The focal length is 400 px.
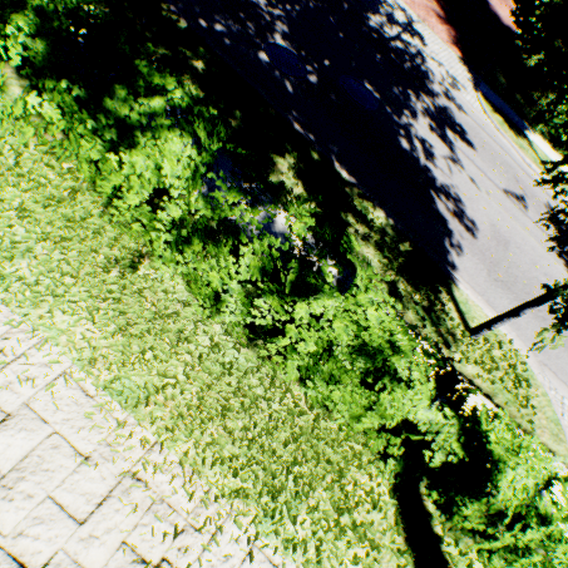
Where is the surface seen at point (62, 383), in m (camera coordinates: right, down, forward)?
(-2.15, 0.97, 3.76)

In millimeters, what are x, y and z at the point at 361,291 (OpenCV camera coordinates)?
(873, 104, 4562)

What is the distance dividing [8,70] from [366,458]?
6911 millimetres

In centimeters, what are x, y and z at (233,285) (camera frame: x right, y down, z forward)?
(-59, 3, 465)

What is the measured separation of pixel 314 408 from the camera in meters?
4.98

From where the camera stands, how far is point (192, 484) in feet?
12.5

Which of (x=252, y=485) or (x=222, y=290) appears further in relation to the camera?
(x=222, y=290)

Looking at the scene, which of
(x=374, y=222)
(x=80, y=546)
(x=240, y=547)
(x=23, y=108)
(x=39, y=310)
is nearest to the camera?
(x=80, y=546)

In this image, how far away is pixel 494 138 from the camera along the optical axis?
1395cm

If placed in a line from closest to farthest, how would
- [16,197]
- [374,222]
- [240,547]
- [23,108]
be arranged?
[240,547]
[16,197]
[23,108]
[374,222]

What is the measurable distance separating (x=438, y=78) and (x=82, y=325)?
14.3m

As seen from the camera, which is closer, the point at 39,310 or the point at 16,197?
the point at 39,310

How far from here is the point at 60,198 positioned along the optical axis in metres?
4.79

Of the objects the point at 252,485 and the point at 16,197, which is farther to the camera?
the point at 16,197

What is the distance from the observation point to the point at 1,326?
3.76 meters

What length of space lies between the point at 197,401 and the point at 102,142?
3.05 meters

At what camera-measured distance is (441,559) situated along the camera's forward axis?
4712 millimetres

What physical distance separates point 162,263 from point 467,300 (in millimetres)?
5866

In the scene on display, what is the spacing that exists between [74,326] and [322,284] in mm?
2622

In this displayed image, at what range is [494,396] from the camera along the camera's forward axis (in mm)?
6759

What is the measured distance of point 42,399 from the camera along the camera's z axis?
3.60 meters

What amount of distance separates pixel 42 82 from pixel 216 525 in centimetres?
472

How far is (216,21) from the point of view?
8.85 metres
